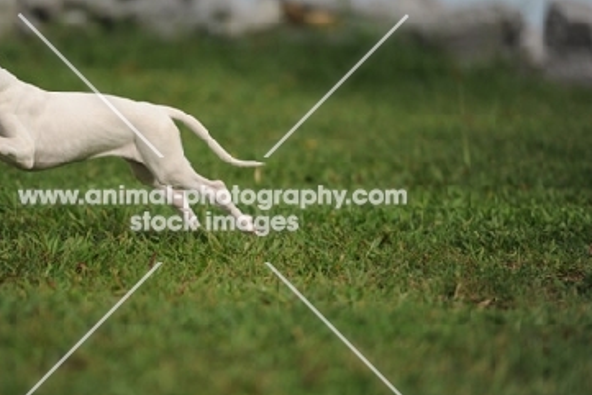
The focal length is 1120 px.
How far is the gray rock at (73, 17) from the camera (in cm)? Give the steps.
Edges: (59, 17), (88, 20)
Real size ≈ 37.6 cm
Apparent size = √((88 - 59)² + (20 - 17)²) = 29 px
Depth = focal length × real size / apparent size = 1120 × 37.6 / 29 = 1452.1 cm
